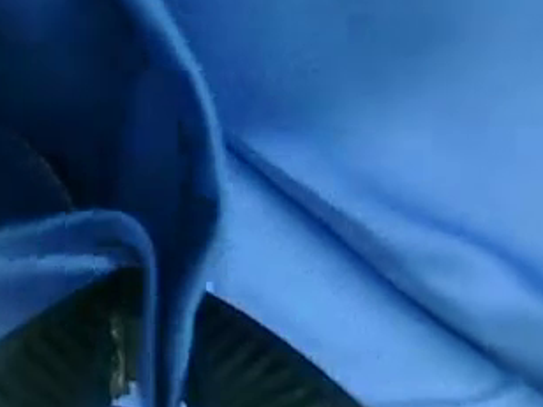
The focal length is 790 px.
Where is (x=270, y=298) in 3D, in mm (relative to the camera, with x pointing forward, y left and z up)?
(159, 0, -19)

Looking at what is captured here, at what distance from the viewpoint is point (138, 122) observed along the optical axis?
14.1cm

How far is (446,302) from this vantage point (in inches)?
6.43

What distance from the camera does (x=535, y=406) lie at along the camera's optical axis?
0.175 meters

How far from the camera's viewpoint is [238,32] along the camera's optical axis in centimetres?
13.7

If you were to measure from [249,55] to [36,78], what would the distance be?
0.127ft

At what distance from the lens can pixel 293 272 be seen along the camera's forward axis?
0.515 feet

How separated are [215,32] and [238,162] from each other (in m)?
0.025

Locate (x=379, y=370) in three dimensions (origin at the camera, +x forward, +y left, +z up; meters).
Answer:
(0.168, -0.022, -0.034)

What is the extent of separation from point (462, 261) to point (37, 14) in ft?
0.303

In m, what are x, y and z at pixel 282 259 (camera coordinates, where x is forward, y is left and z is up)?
(0.156, -0.002, -0.011)

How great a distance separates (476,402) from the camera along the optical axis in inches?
6.81

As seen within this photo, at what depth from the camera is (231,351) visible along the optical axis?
0.382ft

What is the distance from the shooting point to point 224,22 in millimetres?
136

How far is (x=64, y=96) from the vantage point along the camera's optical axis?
0.141 m

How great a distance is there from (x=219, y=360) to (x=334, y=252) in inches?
1.93

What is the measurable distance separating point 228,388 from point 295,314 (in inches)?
2.14
